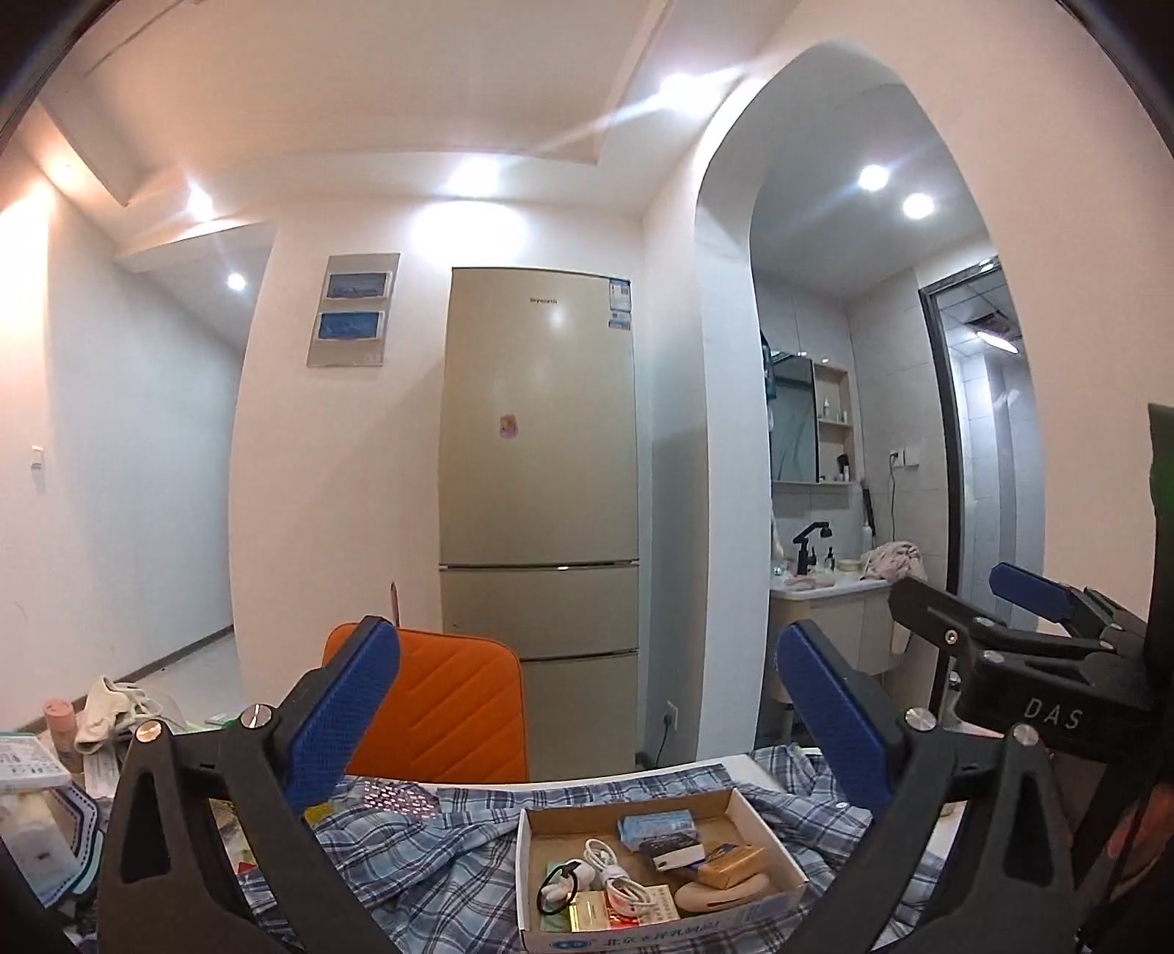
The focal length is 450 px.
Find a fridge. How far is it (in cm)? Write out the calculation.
Location: (540, 568)
Opposite edges: (440, 525), (637, 522)
Span in pixels = sqrt((637 - 440)^2 + (525 - 522)^2) = 197 px
Physical span: about 50.4 cm
Depth = focal length * physical span / span in pixels = 450 * 50.4 / 197 = 115.1 cm
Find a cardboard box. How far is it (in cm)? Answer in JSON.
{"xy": [548, 833], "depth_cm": 38.0}
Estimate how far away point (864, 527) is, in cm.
184.5
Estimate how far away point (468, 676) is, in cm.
59.0
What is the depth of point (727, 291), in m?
1.39
